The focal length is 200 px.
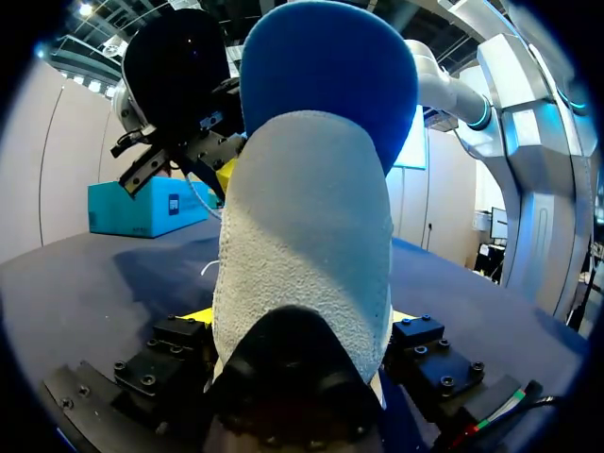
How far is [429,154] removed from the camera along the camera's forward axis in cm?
196.7

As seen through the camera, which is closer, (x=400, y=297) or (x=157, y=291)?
(x=157, y=291)

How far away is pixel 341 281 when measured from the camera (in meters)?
0.065

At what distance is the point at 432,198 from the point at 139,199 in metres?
2.646

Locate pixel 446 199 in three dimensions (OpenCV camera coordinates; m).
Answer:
(1.862, -0.401, 2.016)

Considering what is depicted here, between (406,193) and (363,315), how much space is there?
240.8 centimetres

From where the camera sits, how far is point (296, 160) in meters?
0.068

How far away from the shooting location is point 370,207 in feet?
0.227

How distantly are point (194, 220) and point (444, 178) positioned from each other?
8.716ft

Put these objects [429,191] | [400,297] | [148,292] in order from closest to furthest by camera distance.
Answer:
[148,292]
[400,297]
[429,191]

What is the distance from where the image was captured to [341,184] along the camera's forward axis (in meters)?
0.068

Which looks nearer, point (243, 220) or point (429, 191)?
point (243, 220)

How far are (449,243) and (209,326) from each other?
2843 mm

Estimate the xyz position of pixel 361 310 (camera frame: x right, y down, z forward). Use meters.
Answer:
(0.022, 0.029, 0.065)

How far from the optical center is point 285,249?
0.066m

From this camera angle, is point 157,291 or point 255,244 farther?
point 157,291

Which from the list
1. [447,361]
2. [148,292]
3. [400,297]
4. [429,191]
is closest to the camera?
[447,361]

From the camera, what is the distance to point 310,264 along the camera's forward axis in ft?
0.213

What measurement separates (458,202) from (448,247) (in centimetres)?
61.4

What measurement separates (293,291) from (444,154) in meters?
2.814

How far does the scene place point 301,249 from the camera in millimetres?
66

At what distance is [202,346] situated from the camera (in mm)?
72

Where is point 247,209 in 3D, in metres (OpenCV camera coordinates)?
(-0.017, -0.007, 0.065)
